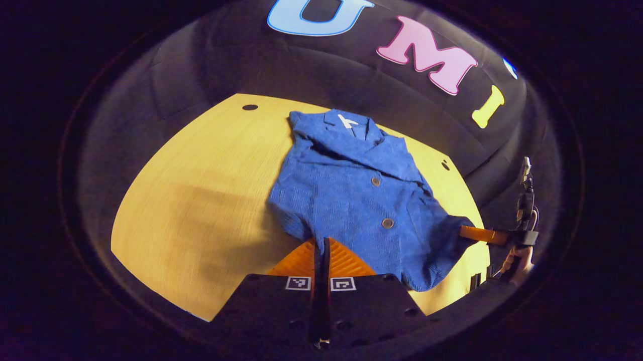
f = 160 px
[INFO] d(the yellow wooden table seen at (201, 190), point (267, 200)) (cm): 12.7
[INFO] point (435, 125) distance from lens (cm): 47.0
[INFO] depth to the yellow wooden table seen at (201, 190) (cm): 22.5
